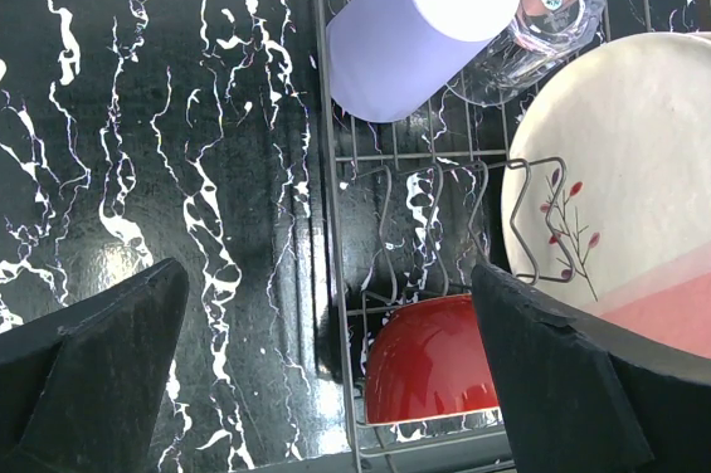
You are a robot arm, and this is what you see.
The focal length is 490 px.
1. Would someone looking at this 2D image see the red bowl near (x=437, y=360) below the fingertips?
Yes.
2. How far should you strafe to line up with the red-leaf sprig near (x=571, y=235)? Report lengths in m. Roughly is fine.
It comes to 0.16 m to the right.
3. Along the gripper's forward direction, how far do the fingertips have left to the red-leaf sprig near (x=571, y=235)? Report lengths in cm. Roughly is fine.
12 cm along the approach axis.
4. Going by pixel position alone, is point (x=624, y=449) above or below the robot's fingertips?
Point (x=624, y=449) appears below the robot's fingertips in the shot.
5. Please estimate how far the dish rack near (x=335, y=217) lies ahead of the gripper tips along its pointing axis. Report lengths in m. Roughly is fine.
About 0.15 m along the axis.
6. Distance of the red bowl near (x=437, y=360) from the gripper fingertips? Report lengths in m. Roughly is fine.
0.14 m, roughly.
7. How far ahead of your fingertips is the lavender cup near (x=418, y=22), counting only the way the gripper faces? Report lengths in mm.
Looks like 129 mm.
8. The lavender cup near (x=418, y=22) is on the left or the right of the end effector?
It's right for the lavender cup near (x=418, y=22).
